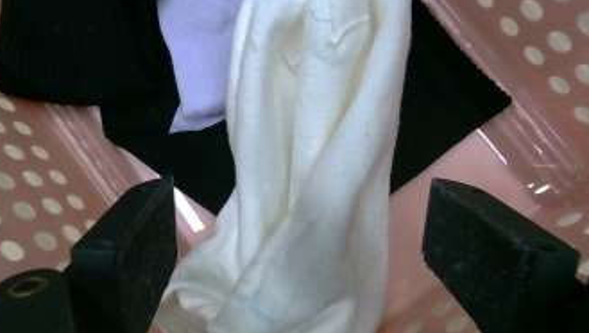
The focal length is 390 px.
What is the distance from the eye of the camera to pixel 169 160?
173 mm

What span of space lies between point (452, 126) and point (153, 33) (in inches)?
5.54

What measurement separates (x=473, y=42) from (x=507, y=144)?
0.048 m

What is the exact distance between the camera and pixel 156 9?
17.6 cm

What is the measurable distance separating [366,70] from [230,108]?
5.2 cm

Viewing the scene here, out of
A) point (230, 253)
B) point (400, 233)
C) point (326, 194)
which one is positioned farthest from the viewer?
point (400, 233)

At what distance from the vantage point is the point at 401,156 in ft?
0.587

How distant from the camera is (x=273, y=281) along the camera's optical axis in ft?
0.452

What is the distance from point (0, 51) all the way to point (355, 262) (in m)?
0.181

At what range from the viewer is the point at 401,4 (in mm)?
141

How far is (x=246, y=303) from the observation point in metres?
0.136

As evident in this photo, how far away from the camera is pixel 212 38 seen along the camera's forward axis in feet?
0.576

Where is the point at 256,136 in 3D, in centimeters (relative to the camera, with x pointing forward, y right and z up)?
(14.6, -1.4, 1.1)

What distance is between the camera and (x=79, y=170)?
0.190 metres

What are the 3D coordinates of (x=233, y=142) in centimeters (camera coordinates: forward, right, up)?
(15.0, -2.4, 0.9)

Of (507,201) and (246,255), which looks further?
(507,201)

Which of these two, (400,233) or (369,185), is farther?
(400,233)

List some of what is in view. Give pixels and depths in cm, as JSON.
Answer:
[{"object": "white sock", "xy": [308, 187], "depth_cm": 13.9}, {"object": "lilac cloth", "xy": [201, 38], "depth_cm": 17.6}]
